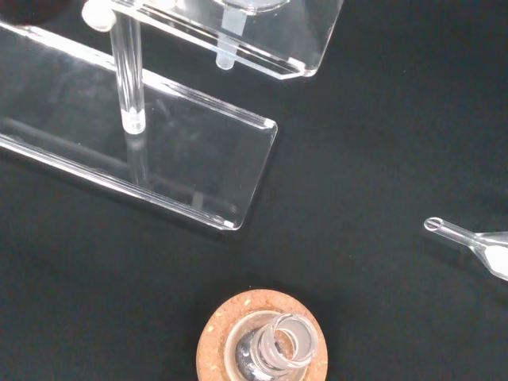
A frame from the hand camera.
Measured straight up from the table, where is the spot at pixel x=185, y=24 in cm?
17.2 cm
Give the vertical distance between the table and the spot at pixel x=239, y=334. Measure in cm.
3.2 cm
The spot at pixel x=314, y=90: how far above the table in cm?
0.0 cm
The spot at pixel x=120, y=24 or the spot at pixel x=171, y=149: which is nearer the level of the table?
the spot at pixel x=171, y=149
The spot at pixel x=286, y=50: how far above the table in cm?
17.6 cm
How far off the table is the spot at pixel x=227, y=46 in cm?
17.0 cm
